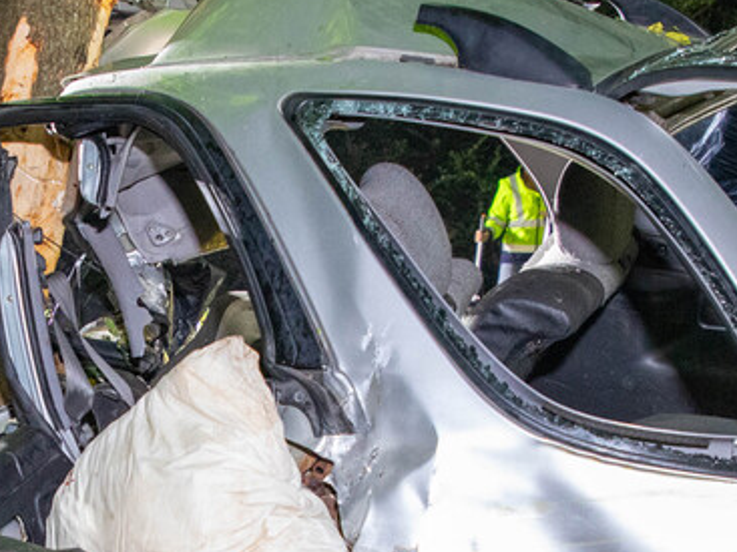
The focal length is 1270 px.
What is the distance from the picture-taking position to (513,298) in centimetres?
330

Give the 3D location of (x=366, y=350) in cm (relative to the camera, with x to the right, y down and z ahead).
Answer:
(-1, 14, 244)

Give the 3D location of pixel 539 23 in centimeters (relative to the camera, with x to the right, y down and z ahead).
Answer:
(37, -56, 302)

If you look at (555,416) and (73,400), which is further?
(73,400)

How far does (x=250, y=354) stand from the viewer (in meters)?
2.53

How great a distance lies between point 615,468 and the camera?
2.39 meters

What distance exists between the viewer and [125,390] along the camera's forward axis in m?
3.35

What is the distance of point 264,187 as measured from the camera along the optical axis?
2.53 m

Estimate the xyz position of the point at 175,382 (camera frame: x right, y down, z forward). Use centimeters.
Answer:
(-38, 21, 250)

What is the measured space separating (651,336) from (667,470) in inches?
67.4

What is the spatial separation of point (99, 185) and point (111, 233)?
9.4 inches

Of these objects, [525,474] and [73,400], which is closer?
[525,474]

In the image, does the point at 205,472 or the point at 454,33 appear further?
the point at 454,33

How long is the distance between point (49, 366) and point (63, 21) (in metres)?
0.93

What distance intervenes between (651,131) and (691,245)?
229 millimetres

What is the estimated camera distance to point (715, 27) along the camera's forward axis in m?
13.8

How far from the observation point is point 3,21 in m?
3.35

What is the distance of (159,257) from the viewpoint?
3421 millimetres

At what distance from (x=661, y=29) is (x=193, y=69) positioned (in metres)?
1.77

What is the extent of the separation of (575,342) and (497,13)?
1.36 meters

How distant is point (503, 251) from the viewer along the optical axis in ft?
17.7
